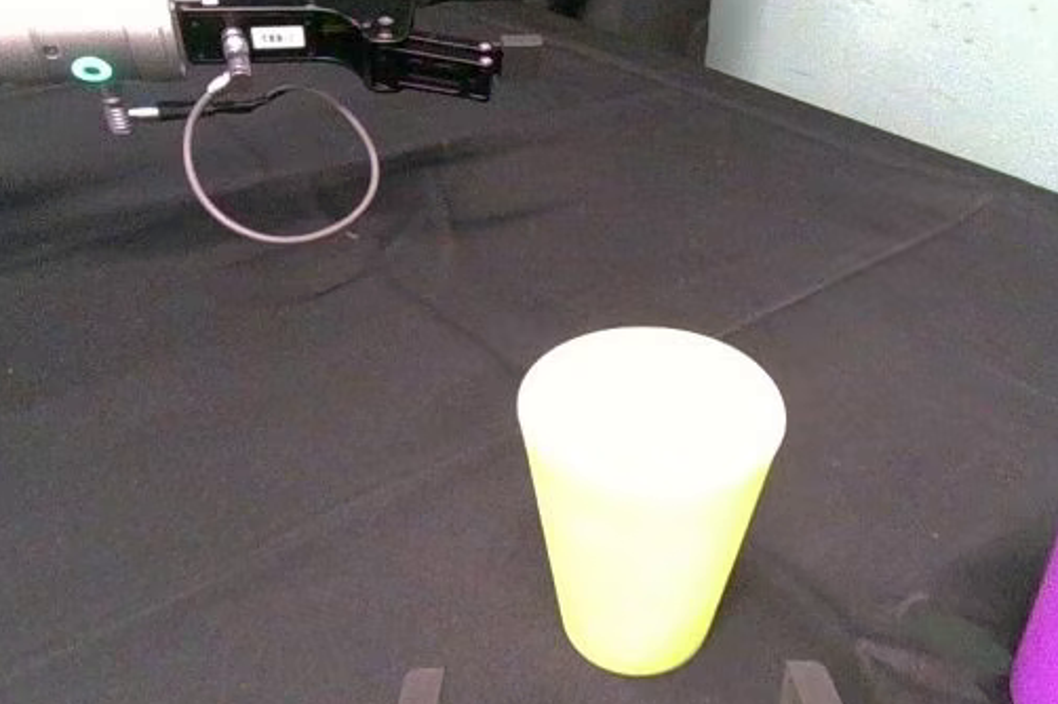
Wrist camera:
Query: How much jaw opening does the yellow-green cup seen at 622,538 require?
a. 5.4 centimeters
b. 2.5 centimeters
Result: a
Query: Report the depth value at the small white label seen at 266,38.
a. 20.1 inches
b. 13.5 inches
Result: b
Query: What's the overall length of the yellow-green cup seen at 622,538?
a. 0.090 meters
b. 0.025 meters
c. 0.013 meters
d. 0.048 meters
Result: a
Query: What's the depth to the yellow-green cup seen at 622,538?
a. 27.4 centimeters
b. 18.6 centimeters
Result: b
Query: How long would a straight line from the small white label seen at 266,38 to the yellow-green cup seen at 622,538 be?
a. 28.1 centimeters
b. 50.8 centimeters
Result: a
